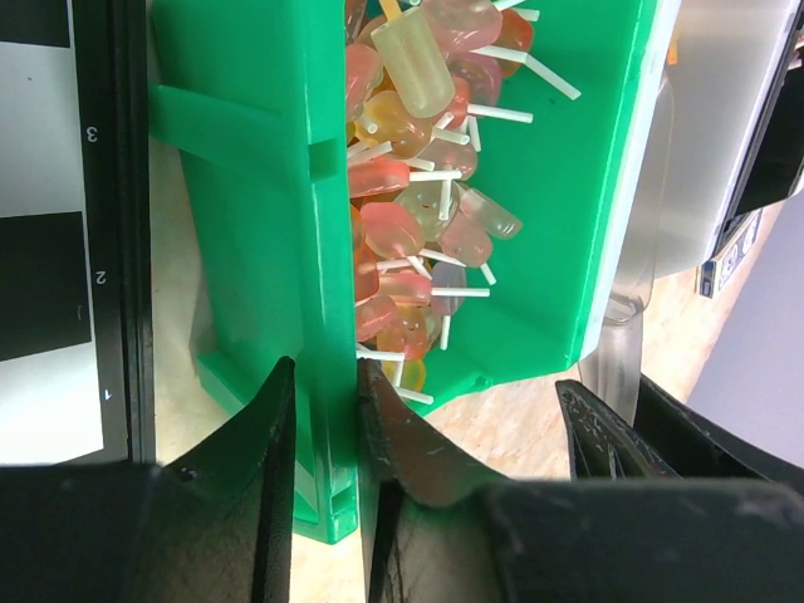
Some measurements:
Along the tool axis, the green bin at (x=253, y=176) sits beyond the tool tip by 0.017 m.
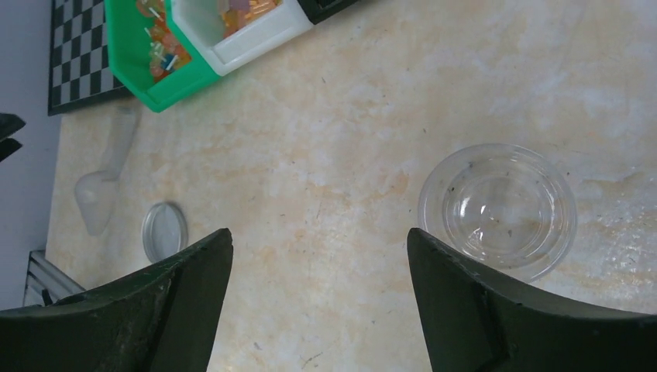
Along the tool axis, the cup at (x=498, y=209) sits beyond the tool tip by 0.062 m.
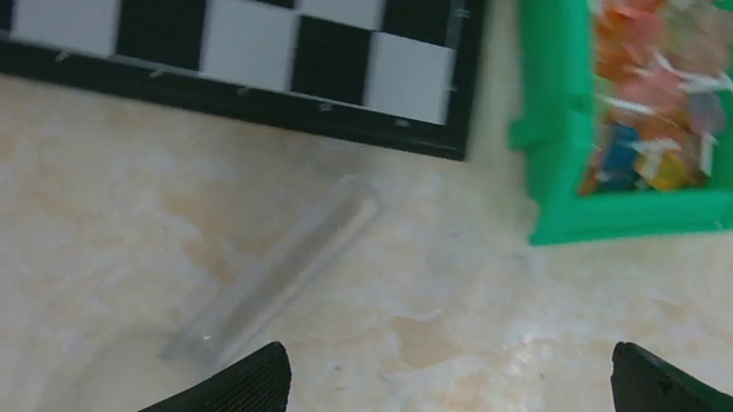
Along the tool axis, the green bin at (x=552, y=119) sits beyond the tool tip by 0.126 m.
